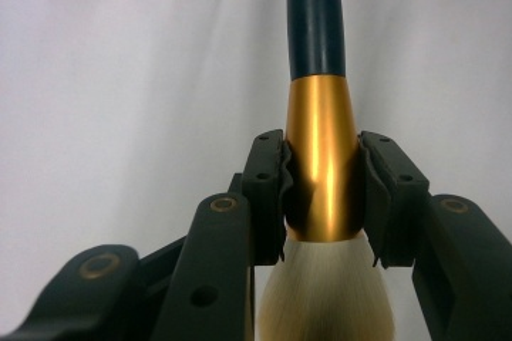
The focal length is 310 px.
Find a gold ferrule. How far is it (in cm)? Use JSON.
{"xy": [324, 202], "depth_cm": 8.2}
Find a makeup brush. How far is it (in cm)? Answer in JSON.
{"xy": [324, 303], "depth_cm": 7.8}
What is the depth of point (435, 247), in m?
0.066
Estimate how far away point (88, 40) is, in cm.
16.1
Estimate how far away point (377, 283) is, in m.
0.084
